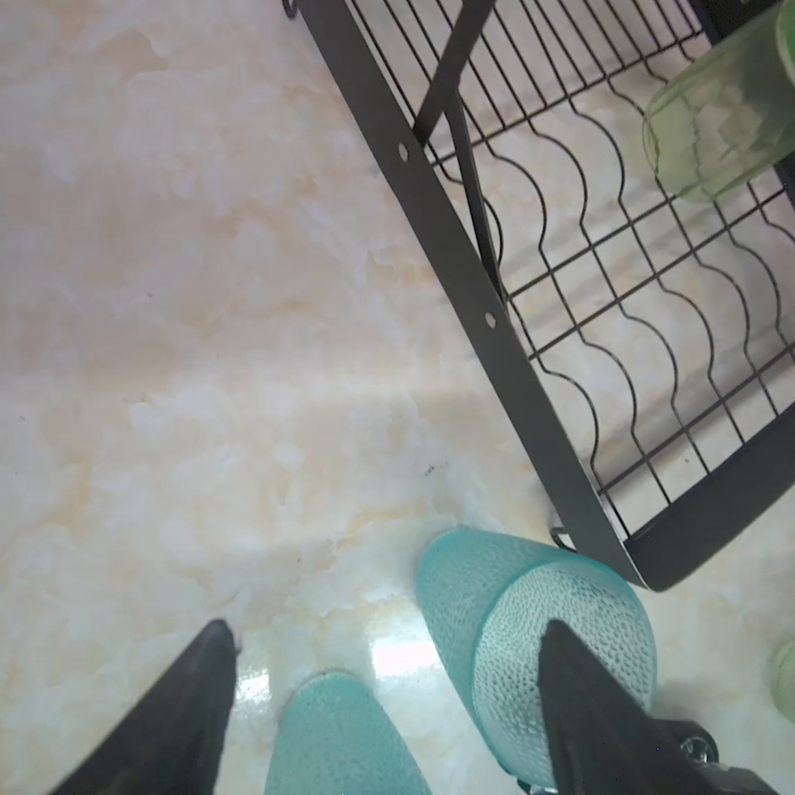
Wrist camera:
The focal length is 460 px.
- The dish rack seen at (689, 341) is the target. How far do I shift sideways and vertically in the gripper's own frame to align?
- 22.0 centimeters to the right and 3.5 centimeters down
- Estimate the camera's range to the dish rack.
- 33.1 centimeters
